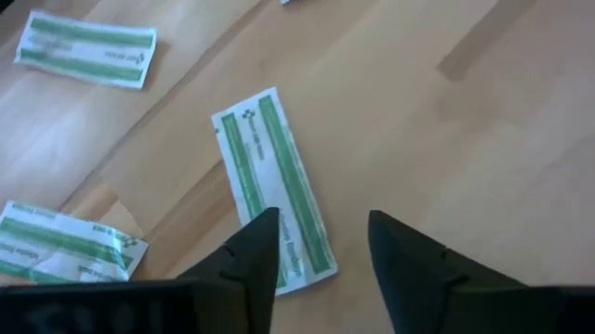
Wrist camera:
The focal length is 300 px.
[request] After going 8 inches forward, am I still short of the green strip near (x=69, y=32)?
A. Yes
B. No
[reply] B
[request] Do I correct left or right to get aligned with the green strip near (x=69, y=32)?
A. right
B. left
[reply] B
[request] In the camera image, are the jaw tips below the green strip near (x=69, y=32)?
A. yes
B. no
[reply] A
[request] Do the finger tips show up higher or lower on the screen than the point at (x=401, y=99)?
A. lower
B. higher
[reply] A
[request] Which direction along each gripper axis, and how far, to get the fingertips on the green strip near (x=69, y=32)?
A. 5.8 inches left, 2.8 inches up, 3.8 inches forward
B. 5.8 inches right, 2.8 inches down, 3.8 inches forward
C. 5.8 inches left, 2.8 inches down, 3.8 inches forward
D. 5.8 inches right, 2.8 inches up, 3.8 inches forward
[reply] A
